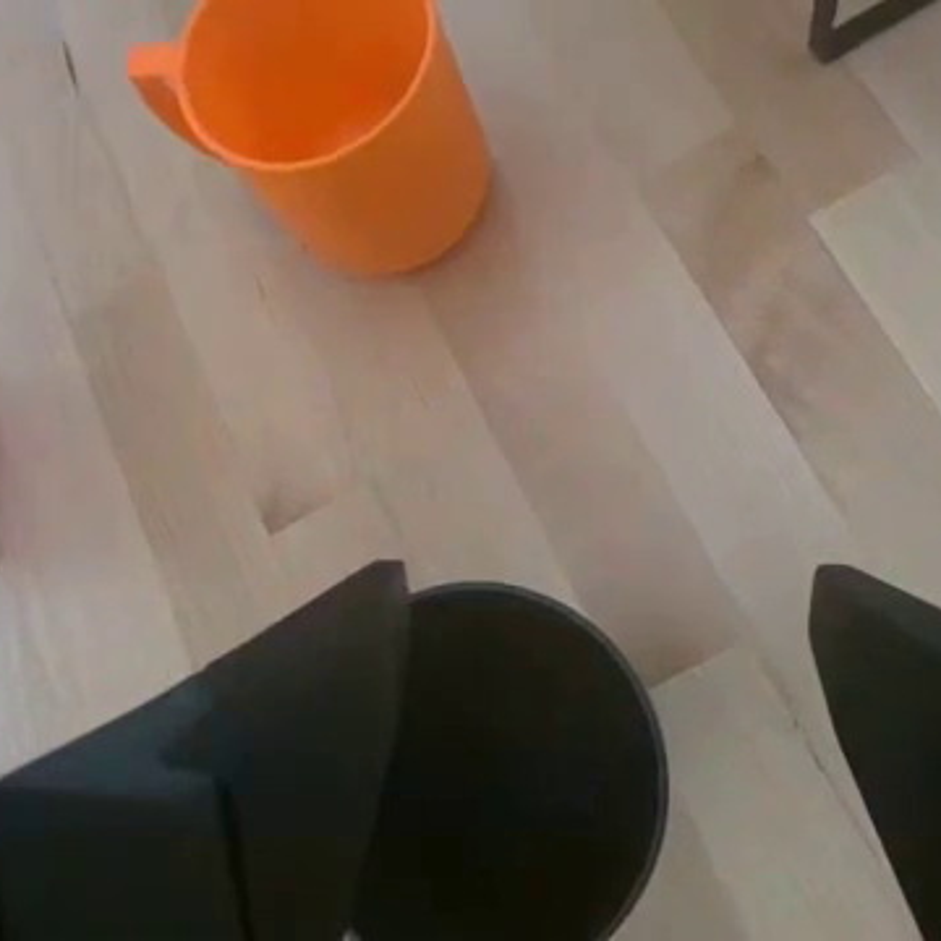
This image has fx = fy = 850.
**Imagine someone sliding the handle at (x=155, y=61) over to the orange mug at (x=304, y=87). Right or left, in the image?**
right

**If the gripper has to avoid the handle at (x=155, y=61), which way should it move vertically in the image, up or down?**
down

